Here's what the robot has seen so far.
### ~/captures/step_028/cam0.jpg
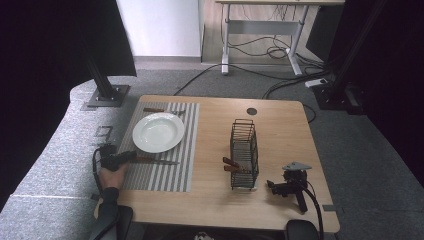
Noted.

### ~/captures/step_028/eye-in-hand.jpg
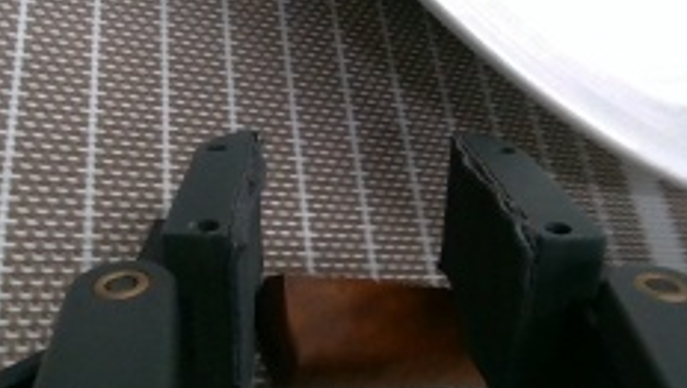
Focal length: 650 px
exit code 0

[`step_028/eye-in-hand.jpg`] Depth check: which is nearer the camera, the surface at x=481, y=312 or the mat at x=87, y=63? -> the surface at x=481, y=312
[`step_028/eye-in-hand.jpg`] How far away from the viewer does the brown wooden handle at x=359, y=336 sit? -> 8.9 cm
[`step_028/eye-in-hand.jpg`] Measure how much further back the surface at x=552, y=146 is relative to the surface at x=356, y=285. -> 6.4 cm
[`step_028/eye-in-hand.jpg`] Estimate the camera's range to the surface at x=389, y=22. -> 15.1 cm
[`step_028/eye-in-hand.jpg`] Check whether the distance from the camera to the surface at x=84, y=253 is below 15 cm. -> yes
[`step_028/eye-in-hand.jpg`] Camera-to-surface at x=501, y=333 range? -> 8.2 cm
